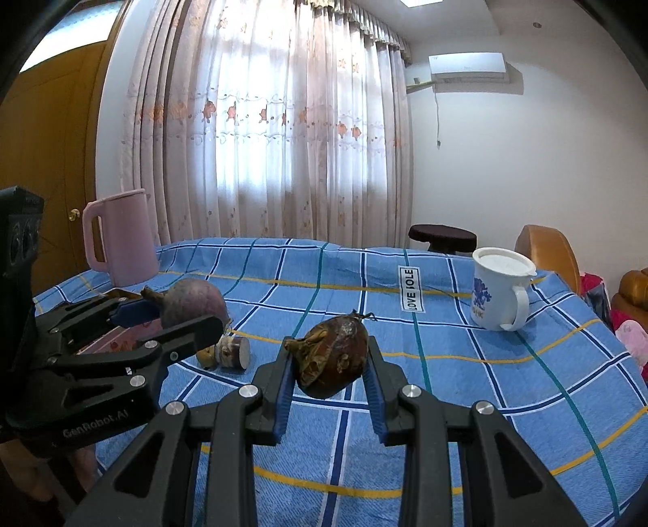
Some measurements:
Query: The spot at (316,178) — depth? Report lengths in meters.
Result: ~1.507m
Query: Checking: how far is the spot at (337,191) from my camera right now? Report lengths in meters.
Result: ~1.691m
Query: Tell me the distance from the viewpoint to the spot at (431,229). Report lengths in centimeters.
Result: ~197.5cm
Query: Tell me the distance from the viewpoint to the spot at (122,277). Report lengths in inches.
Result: ~16.9in
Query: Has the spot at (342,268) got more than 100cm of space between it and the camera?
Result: no
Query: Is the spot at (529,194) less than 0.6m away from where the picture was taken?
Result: no
